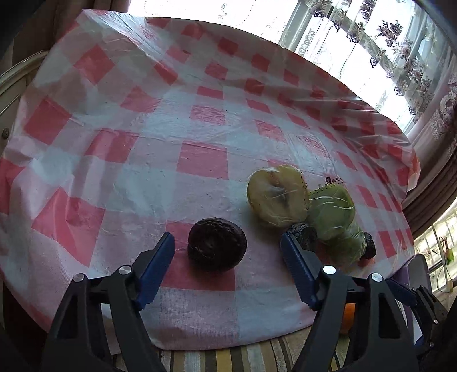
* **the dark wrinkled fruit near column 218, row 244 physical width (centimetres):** 4.1
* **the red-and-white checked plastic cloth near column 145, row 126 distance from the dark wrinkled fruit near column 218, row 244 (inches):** 7.2
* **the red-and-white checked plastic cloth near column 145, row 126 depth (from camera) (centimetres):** 20.4
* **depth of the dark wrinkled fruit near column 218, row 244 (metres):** 0.115
